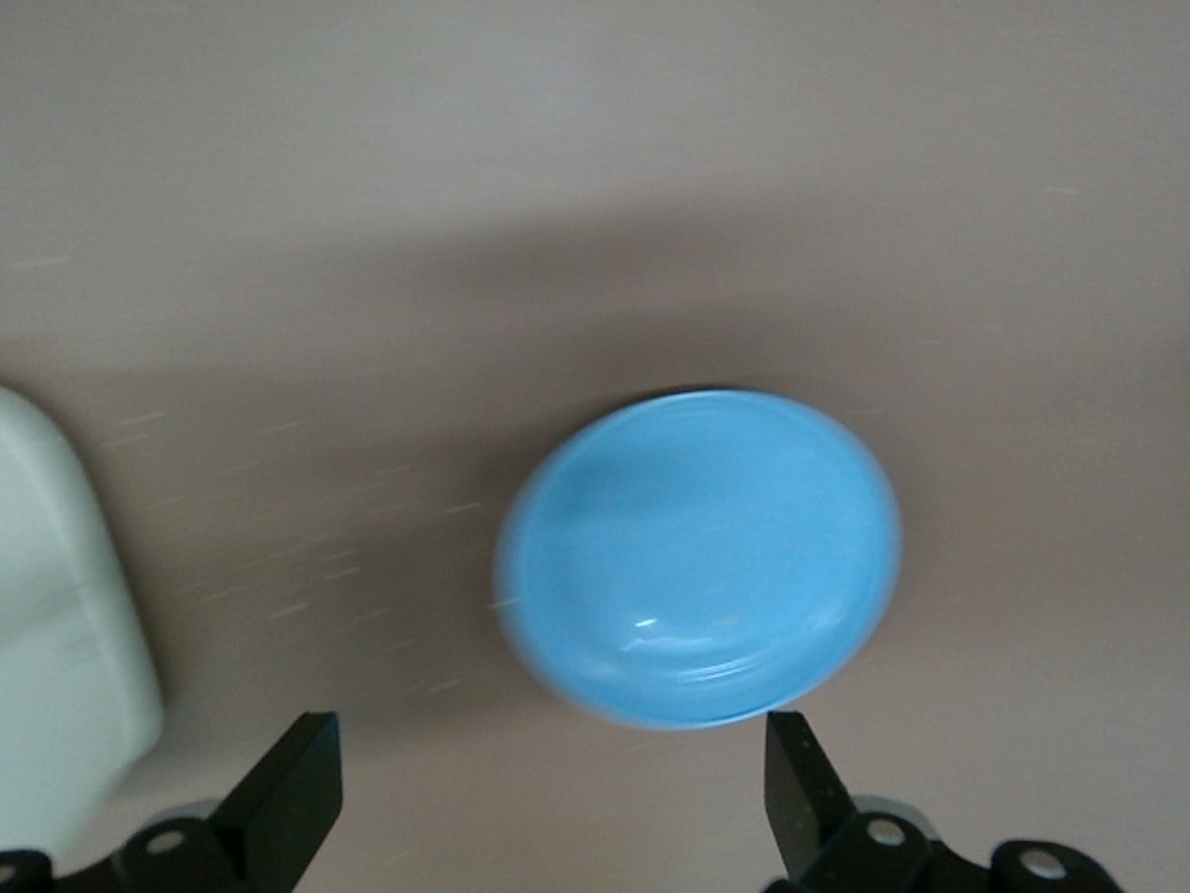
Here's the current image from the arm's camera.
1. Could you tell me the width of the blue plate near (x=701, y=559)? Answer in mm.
About 213 millimetres
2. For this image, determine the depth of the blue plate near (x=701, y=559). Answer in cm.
About 38.9 centimetres
